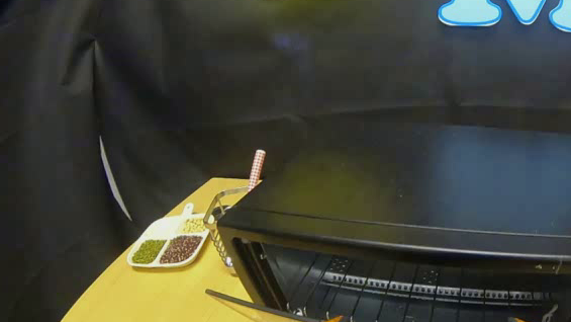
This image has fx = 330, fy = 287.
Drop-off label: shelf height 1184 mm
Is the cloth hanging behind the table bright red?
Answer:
No, it's black.
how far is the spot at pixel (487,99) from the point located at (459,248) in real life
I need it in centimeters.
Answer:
Roughly 43.6 centimeters.
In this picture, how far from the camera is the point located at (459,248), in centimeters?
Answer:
Around 14.1 centimeters.
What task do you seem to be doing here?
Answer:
It isn't clear, but it may involve the tray of sorted bean-like pieces or the large black object.
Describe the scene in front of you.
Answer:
A large black object with a smooth top fills much of the right side, beside a yellow table holding a white divided tray of small bean-like pieces. A metal basket-like item and something with a red and white patterned end sit between them. Dark cloth hangs behind everything, with part of some blue and white lettering at the top right.
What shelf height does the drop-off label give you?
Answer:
1184 mm
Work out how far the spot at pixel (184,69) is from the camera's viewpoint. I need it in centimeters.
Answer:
The spot at pixel (184,69) sits about 68.0 centimeters away.
